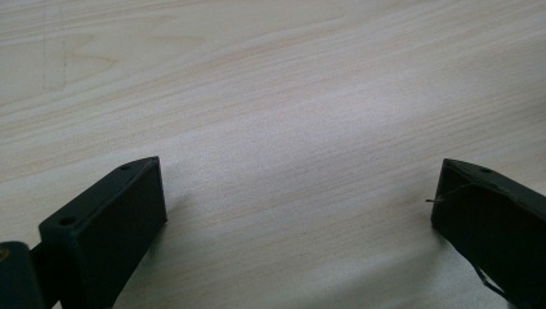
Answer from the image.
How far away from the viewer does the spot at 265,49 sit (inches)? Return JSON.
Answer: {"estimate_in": 5.3}
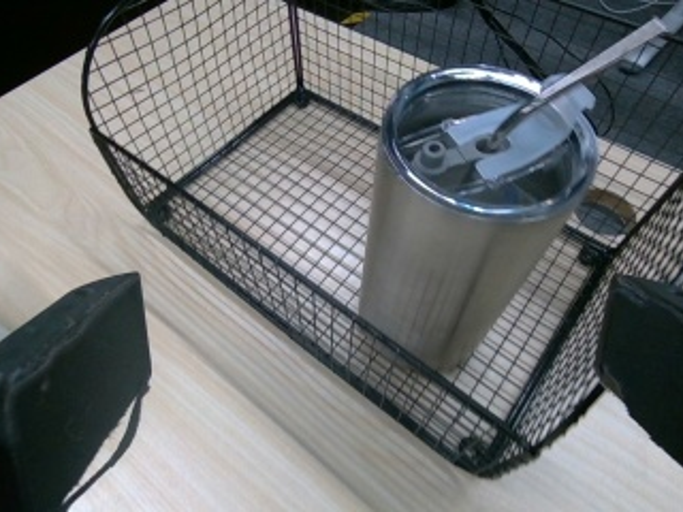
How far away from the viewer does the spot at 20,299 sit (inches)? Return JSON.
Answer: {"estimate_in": 13.6}
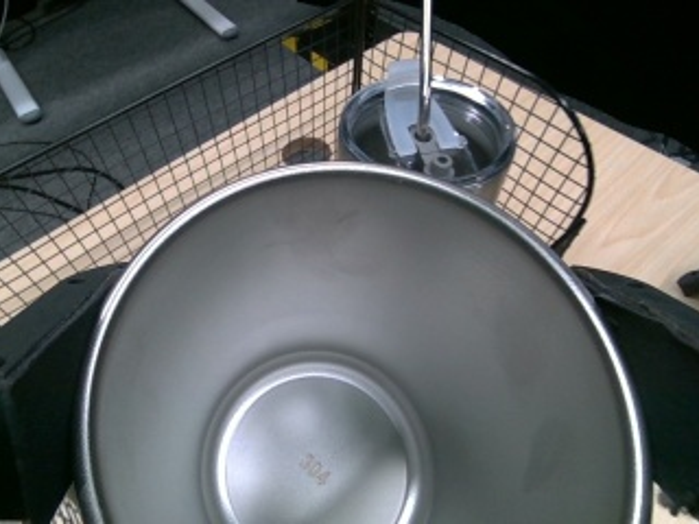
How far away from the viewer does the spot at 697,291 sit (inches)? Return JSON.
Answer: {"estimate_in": 15.3}
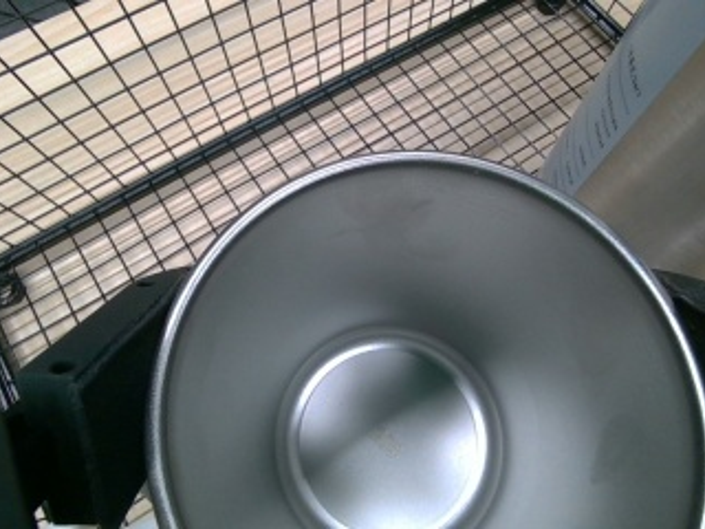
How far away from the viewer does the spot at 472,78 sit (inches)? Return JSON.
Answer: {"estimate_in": 9.1}
